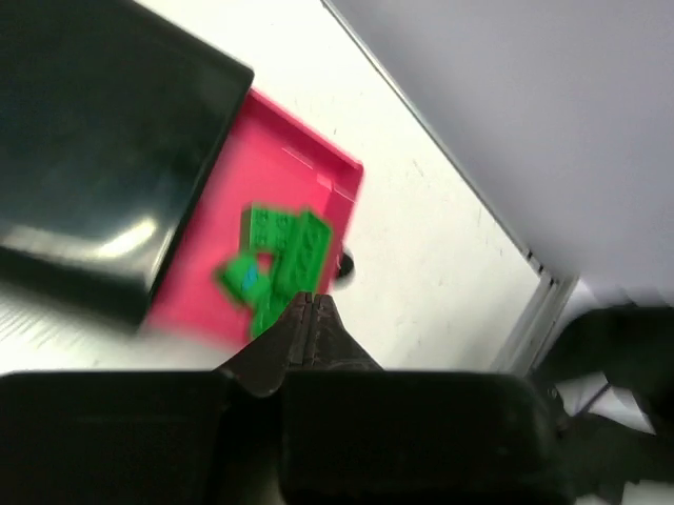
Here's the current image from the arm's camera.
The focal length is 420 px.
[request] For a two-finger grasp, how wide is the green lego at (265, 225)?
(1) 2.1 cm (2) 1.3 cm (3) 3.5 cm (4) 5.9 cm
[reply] 3
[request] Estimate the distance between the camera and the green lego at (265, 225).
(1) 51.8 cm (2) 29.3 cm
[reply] 2
